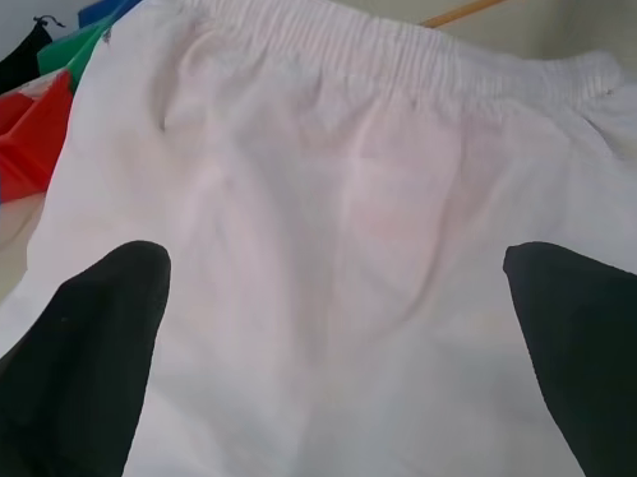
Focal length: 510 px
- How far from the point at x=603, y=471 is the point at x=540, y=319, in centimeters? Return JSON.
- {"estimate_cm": 2.5}
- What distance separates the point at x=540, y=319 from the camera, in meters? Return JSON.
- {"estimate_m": 0.090}
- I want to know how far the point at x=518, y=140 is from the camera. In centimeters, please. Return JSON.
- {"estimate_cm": 23.6}
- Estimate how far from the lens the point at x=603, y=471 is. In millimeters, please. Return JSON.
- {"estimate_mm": 75}
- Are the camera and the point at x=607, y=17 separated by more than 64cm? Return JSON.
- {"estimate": false}
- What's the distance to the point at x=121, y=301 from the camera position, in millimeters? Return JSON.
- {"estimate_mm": 76}
